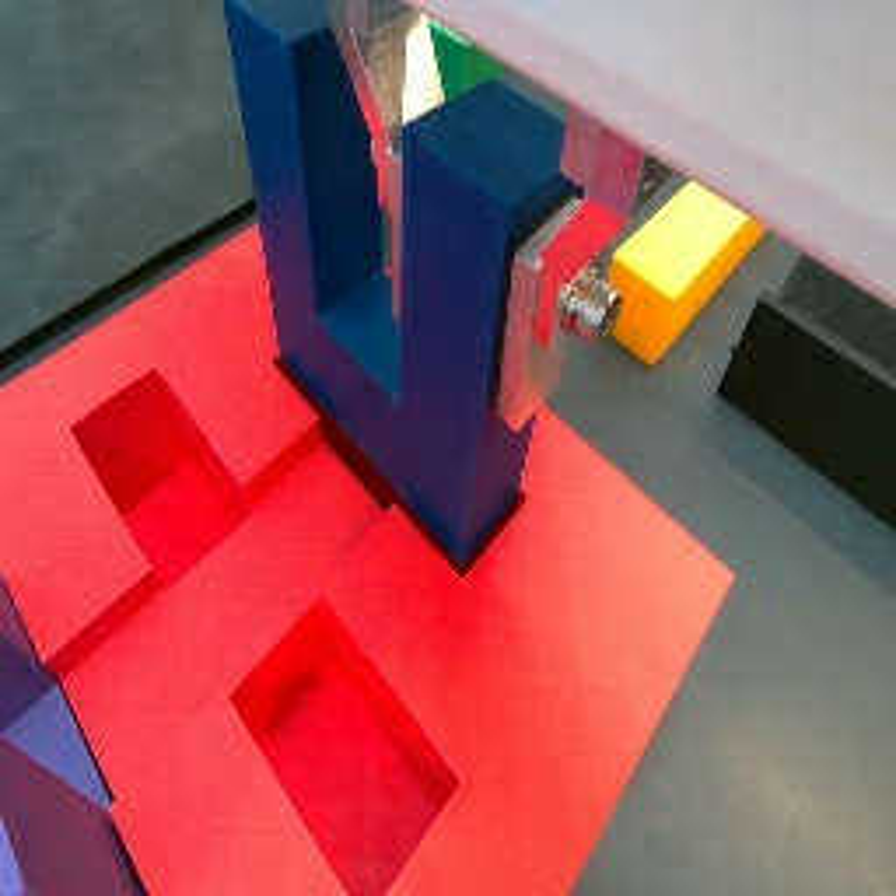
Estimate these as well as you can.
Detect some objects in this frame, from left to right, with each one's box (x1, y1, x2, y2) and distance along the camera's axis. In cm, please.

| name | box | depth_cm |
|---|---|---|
| purple block | [0, 738, 144, 896] | 10.9 |
| red board with slots | [0, 231, 732, 896] | 18.2 |
| green block | [430, 21, 504, 102] | 26.9 |
| yellow block | [609, 182, 763, 364] | 28.0 |
| black block | [718, 259, 896, 528] | 24.8 |

